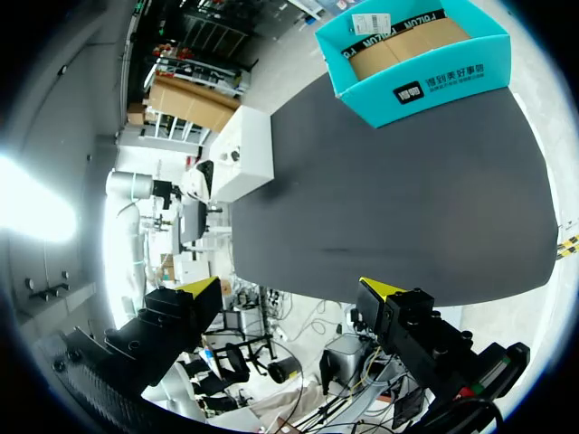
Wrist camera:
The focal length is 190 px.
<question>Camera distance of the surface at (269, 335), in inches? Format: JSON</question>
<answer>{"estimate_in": 72.7}</answer>
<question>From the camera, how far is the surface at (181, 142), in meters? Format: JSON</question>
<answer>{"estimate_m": 4.433}</answer>
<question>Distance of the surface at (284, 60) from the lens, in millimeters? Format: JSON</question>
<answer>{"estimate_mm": 2157}</answer>
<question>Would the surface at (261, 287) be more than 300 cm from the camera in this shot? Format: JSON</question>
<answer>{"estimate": false}</answer>
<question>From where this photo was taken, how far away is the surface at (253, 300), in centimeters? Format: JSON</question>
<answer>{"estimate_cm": 201.9}</answer>
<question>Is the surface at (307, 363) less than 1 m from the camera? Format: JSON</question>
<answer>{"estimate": false}</answer>
